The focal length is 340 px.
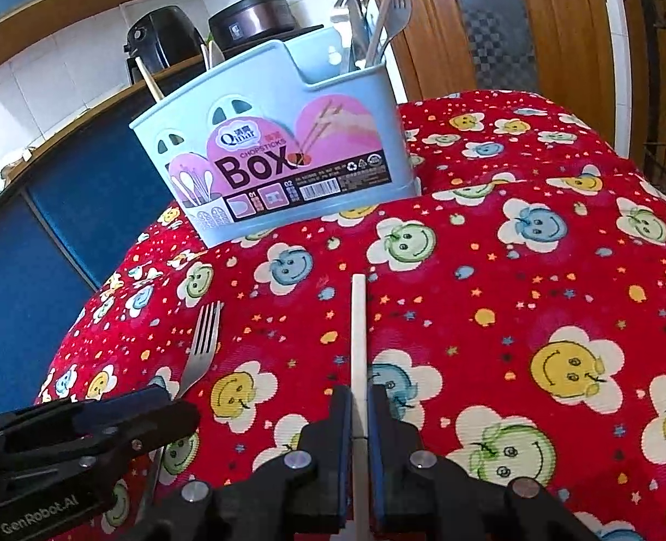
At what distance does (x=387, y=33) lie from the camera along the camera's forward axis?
17.7 centimetres

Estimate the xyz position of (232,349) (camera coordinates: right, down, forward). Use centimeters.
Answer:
(-5.6, 4.2, 17.5)

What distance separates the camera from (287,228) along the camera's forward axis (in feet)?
0.755

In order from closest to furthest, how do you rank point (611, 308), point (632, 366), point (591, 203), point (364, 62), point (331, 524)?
point (331, 524) < point (632, 366) < point (611, 308) < point (591, 203) < point (364, 62)

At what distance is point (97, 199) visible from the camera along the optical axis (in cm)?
56.9

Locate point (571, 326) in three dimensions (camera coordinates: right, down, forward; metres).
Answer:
(0.096, 0.020, 0.108)

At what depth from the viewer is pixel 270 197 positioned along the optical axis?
0.233m

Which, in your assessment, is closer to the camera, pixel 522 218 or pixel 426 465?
pixel 426 465

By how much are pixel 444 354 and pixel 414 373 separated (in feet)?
0.048

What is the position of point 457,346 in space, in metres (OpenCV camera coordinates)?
(0.050, 0.030, 0.127)

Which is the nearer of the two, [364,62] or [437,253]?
[437,253]

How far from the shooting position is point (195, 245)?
326 millimetres

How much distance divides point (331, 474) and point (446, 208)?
15.9cm

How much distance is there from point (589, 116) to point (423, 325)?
1382mm

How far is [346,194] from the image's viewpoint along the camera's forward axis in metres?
0.224

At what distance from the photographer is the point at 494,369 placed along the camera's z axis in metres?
0.111

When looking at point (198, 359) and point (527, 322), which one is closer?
point (527, 322)

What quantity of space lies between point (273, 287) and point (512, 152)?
22.3cm

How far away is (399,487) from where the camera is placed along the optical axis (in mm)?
64

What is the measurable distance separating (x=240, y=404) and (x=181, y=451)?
0.042 meters

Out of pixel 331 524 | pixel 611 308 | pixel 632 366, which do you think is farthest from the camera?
pixel 611 308

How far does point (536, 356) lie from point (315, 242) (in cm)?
14.5

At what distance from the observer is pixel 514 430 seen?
9.0 centimetres
